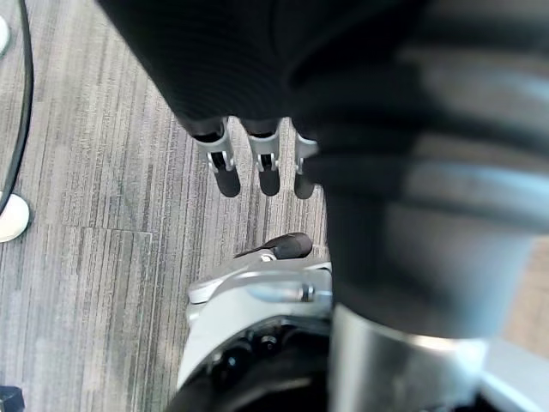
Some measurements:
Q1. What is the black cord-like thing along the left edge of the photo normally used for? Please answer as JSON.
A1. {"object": "black cable", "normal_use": "carrying power or data"}

Q2. Measure the grey striped carpet at 102,172 to the spot at pixel 173,313, straight line. Measure in inches. Round it. Digits only.
A2. 13

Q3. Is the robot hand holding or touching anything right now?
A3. No, it looks empty.

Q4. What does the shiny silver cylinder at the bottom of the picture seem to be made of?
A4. It seems to be made of metal.

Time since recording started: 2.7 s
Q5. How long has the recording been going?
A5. The recording has been going for 2.7 s.

Q6. Depth check: which is nearer the camera, the spot at pixel 498,358 or the grey striped carpet at 102,172?
A6. spot at pixel 498,358

